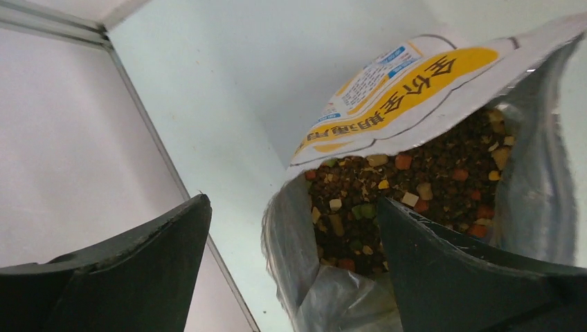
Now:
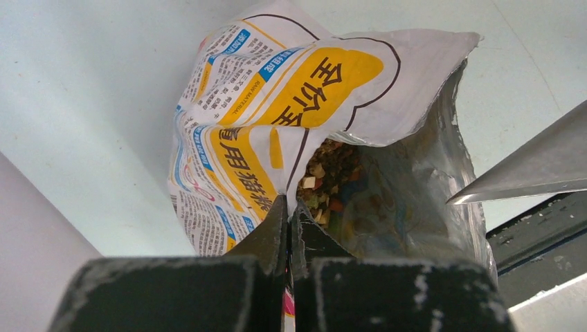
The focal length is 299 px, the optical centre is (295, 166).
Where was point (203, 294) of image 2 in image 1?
on the gripper
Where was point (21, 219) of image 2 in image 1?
[155, 191]
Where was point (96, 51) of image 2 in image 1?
[275, 55]
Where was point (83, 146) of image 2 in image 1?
[231, 138]
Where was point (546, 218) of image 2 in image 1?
out of view
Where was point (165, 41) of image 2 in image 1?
[345, 59]
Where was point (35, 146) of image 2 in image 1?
[186, 127]
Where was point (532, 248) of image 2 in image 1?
out of view
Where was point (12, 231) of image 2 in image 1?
[149, 201]
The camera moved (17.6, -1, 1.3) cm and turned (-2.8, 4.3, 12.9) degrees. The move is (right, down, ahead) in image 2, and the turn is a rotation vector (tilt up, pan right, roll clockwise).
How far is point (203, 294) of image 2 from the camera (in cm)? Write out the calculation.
Same point in image 1: it moves with the camera, so can't triangulate
Depth ≈ 3.2 cm
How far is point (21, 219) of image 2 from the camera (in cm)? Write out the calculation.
Same point in image 1: (155, 191)
Lens distortion: small
Without the rotation = (155, 191) rotated by (2.8, -4.3, -12.9) degrees = (136, 211)
Parallax in x = 136 - 21 = 115 px
Pixels from centre = 136 - 295 = -159 px
Depth = (focal length * move right - pixels from centre * move ahead) / parallax = (299 * 17.6 - (-159) * 1.3) / 115 = (5262.4 - (-206.7)) / 115 = 5469.1 / 115 = 47.6 cm
